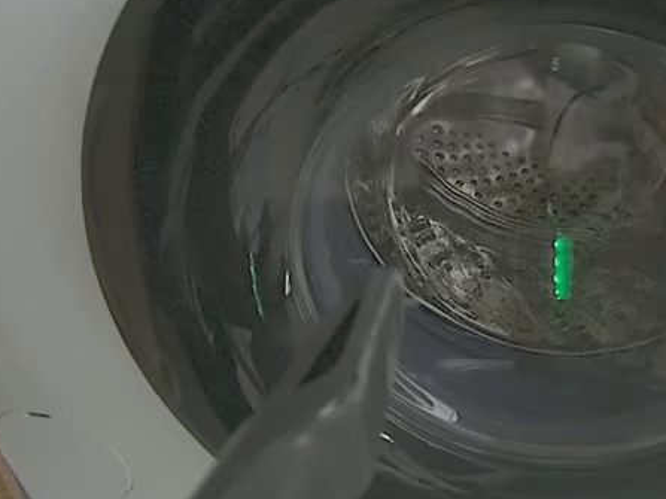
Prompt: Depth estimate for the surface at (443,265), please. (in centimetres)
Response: 49.0 cm.

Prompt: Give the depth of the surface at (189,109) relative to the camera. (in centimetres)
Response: 39.1 cm.

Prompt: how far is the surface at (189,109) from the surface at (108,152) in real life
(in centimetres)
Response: 5.3 cm.

